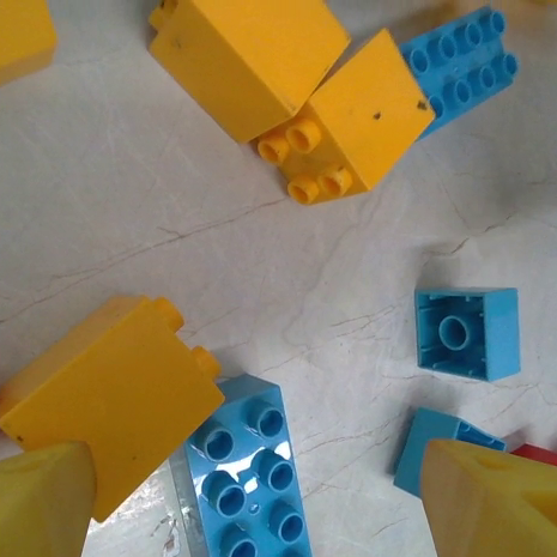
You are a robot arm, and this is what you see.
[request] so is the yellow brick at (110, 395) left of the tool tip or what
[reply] Yes
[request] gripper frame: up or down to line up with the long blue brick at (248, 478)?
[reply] Down.
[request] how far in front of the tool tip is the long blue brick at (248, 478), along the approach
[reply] About 3 cm.
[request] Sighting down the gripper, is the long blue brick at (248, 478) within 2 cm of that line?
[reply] No
